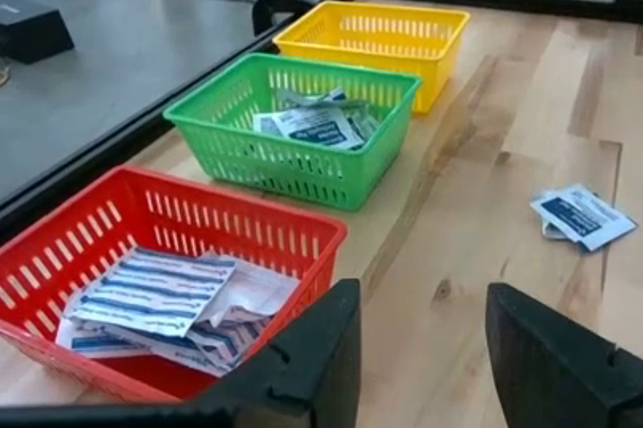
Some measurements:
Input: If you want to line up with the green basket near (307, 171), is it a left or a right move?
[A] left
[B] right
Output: A
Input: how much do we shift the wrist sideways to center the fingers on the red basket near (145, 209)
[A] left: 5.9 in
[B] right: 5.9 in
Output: A
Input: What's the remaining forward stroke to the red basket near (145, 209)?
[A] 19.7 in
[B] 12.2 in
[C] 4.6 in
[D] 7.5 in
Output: D
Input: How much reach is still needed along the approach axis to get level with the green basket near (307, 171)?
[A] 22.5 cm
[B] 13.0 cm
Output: A
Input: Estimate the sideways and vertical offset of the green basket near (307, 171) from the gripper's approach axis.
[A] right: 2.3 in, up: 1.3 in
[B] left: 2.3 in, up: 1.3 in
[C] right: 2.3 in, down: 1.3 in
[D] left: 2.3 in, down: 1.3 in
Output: D
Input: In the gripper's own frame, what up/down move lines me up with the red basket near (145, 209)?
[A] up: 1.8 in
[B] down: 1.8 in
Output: B
